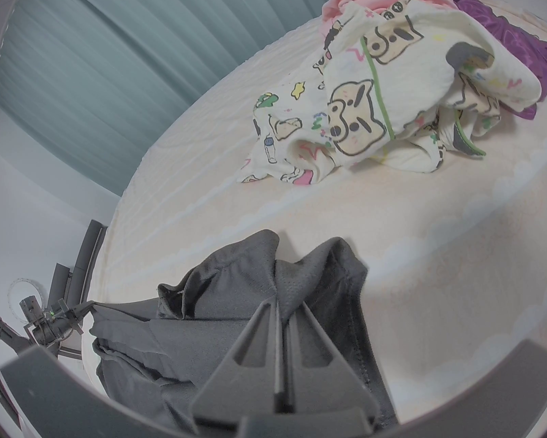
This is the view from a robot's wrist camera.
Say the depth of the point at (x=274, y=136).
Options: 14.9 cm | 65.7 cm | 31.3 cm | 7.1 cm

14.9 cm

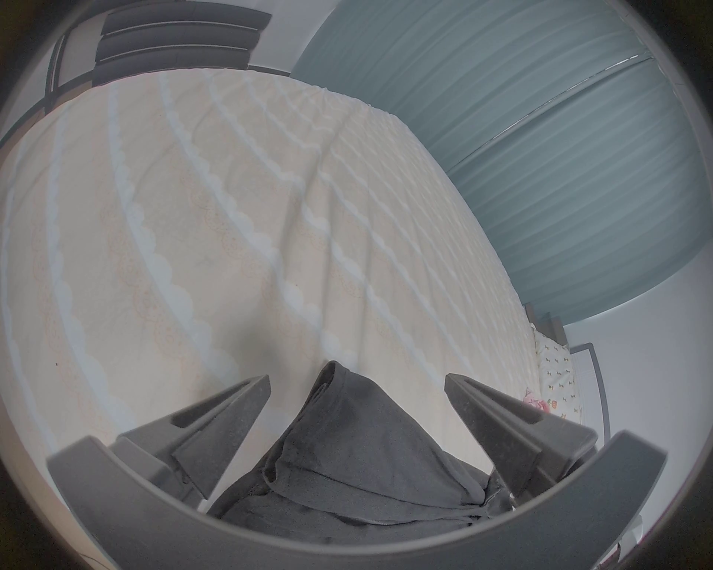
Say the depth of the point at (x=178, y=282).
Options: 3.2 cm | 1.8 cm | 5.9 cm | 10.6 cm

10.6 cm

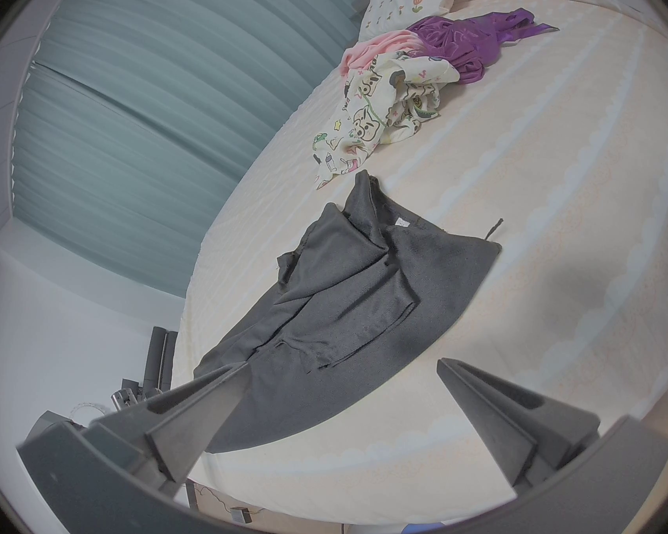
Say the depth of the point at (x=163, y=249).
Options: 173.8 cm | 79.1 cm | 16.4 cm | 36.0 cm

173.8 cm

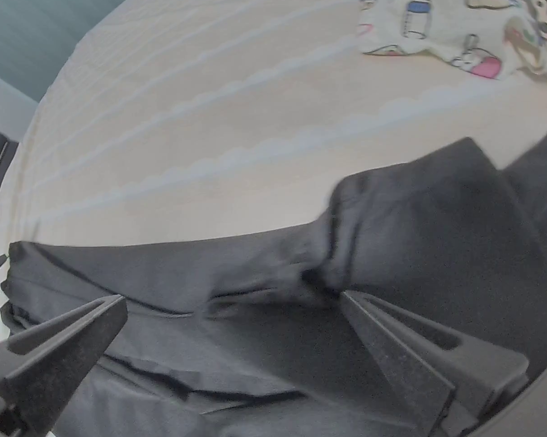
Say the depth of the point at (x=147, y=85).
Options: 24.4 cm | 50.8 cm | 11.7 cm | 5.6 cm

24.4 cm

